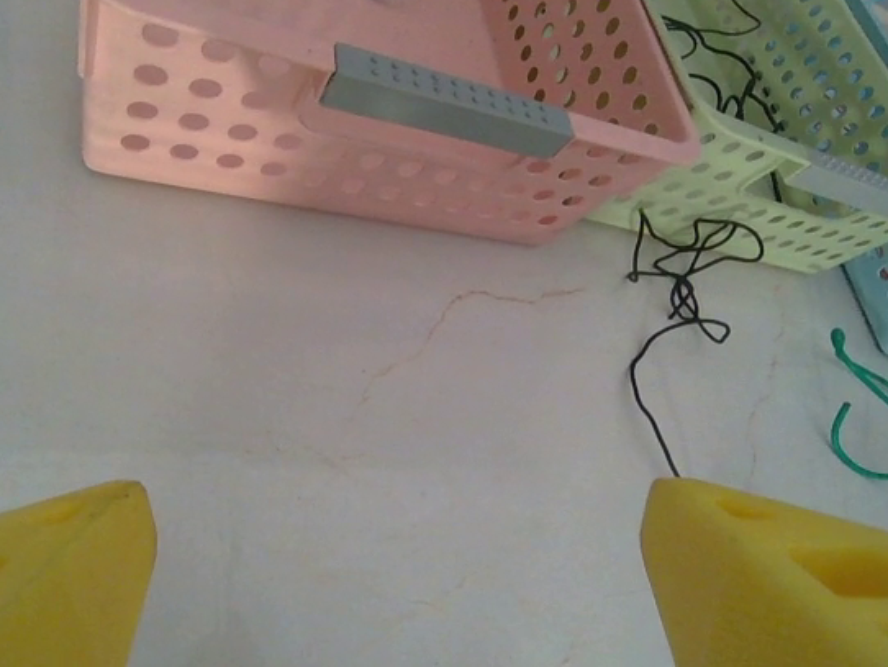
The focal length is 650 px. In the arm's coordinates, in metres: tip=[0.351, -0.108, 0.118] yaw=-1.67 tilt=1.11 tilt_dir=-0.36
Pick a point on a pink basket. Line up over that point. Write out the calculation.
Pink basket: at (195, 117)
Going straight down, the gripper lands at: (226, 601)
Error right in the image ≈ -0.038 m
Error up in the image ≈ 0.119 m
Image right, in the arm's axes = (cos(yaw), sin(yaw)) = (cos(-1.67), sin(-1.67)) = (-0.099, -0.995)
Image up, in the arm's axes = (-sin(yaw), cos(yaw)) = (0.995, -0.099)
Move = error right * image right + error up * image up = -0.038 * (-0.099, -0.995) + 0.119 * (0.995, -0.099) = (0.122, 0.026) m
Goal = tip + move = (0.351, -0.108) + (0.122, 0.026) = (0.473, -0.082) m
Distance to move = sqrt(0.122^2 + 0.026^2) = 0.125 m
Lined up before the move (within 0.02 m)? 0.125 >= 0.02, so no
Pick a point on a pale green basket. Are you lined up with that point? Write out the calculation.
Pale green basket: at (842, 110)
Going straight down, the gripper lands at: (226, 601)
Error right in the image ≈ 0.322 m
Error up in the image ≈ 0.275 m
Image right, in the arm's axes = (cos(yaw), sin(yaw)) = (cos(-1.67), sin(-1.67)) = (-0.099, -0.995)
Image up, in the arm's axes = (-sin(yaw), cos(yaw)) = (0.995, -0.099)
Move = error right * image right + error up * image up = 0.322 * (-0.099, -0.995) + 0.275 * (0.995, -0.099) = (0.242, -0.348) m
Goal = tip + move = (0.351, -0.108) + (0.242, -0.348) = (0.593, -0.456) m
Distance to move = sqrt(0.242^2 + (-0.348)^2) = 0.424 m
Lined up (within 0.02 m)? 0.424 >= 0.02, so no
